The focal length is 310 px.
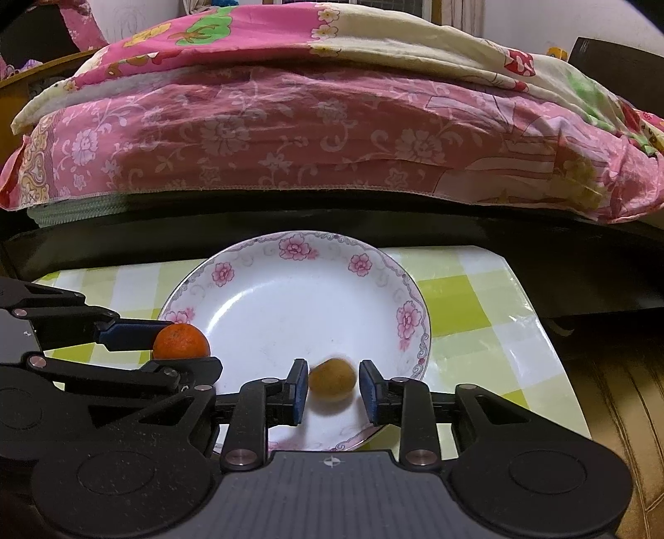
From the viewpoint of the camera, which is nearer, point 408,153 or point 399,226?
point 408,153

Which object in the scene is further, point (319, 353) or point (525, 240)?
point (525, 240)

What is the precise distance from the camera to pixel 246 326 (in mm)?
219

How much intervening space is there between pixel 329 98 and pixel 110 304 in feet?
0.88

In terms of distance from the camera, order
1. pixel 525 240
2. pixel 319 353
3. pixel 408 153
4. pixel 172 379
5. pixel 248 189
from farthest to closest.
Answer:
pixel 525 240, pixel 248 189, pixel 408 153, pixel 319 353, pixel 172 379

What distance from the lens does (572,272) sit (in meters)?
0.31

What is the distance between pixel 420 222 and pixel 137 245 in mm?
279

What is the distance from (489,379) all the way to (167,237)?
0.985 feet

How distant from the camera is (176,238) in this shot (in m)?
0.26

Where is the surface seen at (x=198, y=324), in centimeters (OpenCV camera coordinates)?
(-10.1, 2.4, 21.3)

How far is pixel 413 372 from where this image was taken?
16.1 centimetres

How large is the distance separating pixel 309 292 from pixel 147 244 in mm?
178

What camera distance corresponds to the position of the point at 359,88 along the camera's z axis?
8.25 inches

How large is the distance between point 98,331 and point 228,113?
0.19 meters

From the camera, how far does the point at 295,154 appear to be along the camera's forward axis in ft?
0.77

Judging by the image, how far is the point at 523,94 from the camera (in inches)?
8.88

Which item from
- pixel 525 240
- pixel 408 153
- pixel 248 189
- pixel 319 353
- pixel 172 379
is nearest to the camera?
pixel 172 379

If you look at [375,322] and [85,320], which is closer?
[85,320]

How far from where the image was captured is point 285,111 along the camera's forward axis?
212 mm

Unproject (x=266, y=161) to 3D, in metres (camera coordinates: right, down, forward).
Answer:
(-0.057, -0.110, 0.238)

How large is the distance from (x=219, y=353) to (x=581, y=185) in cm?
37.5

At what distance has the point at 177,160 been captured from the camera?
22.6 centimetres

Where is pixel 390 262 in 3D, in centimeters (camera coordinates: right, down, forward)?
(4.1, -2.1, 22.1)
